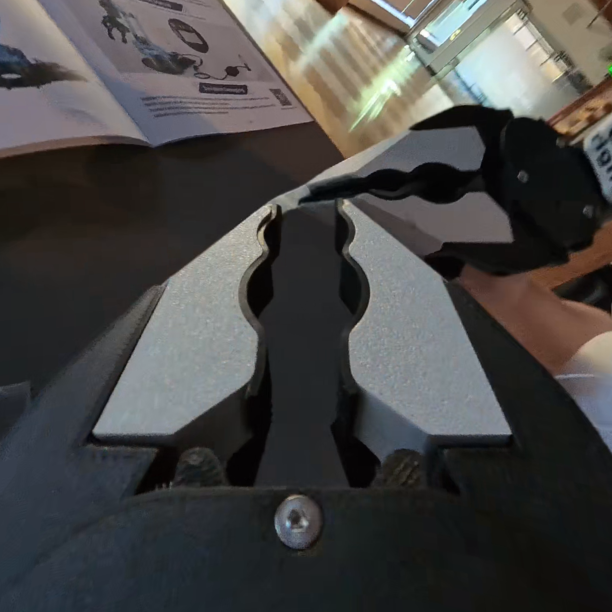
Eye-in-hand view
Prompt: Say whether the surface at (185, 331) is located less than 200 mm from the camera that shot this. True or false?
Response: True.

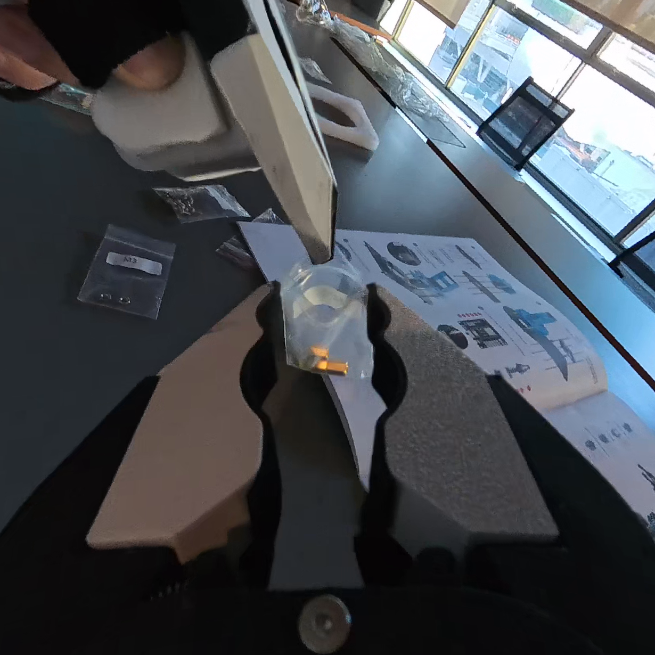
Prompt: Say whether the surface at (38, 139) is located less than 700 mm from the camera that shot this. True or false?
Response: True.

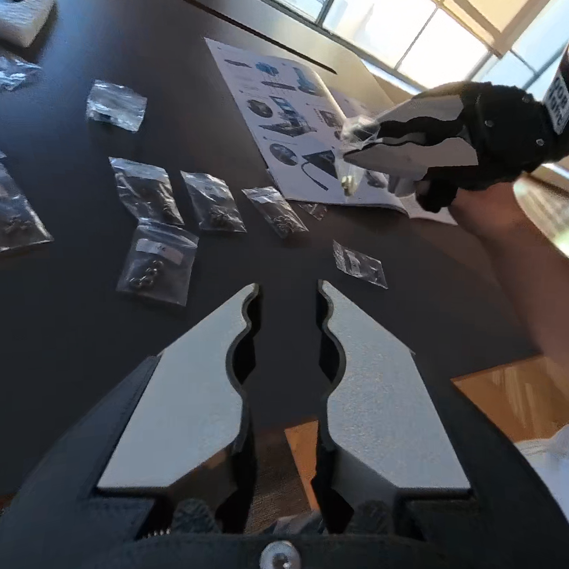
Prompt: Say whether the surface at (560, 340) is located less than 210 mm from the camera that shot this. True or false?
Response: False.

